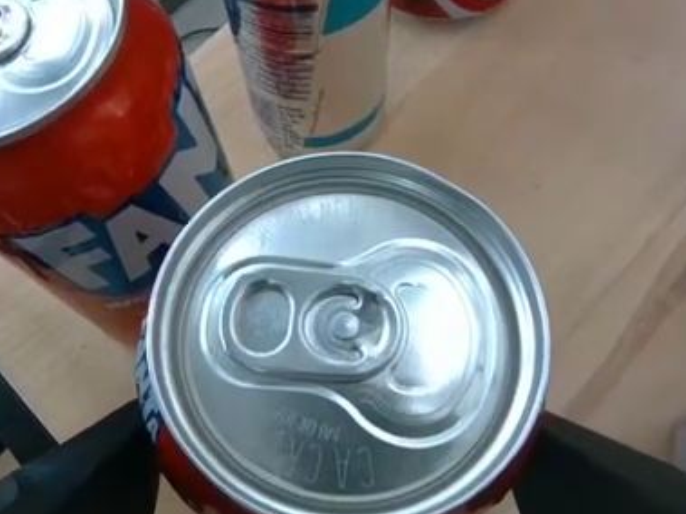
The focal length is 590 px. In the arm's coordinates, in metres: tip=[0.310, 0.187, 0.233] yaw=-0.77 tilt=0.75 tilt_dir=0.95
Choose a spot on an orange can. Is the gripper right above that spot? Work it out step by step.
Orange can: pixel (350, 355)
Where the gripper would land: (334, 426)
Offset right in the picture ≈ 0.005 m
Offset up in the picture ≈ 0.003 m
Picture right, in the arm's axes = (cos(yaw), sin(yaw)) = (cos(-0.77), sin(-0.77)) = (0.718, -0.696)
Picture up, in the arm's axes = (-sin(yaw), cos(yaw)) = (0.696, 0.718)
Move = offset right × picture right + offset up × picture up = 0.005 × (0.718, -0.696) + 0.003 × (0.696, 0.718) = (0.006, -0.001) m
New position = tip + move = (0.310, 0.187) + (0.006, -0.001) = (0.316, 0.186) m
Length of the move = √(0.006² + (-0.001)²) = 0.006 m
Lined up (within 0.02 m)? 0.006 < 0.02, so yes
